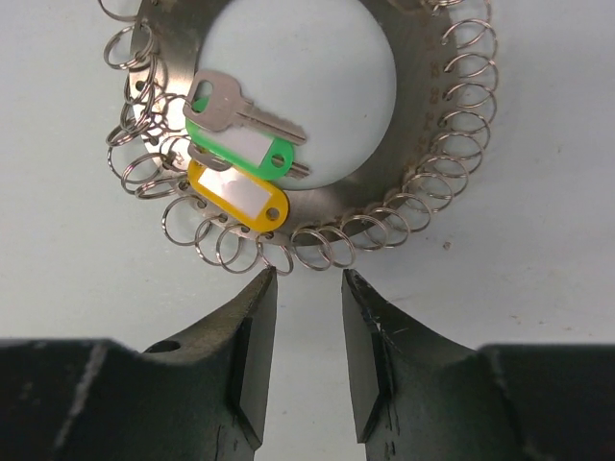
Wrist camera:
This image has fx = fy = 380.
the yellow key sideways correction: left by 26 mm
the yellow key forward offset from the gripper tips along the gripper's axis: 37 mm
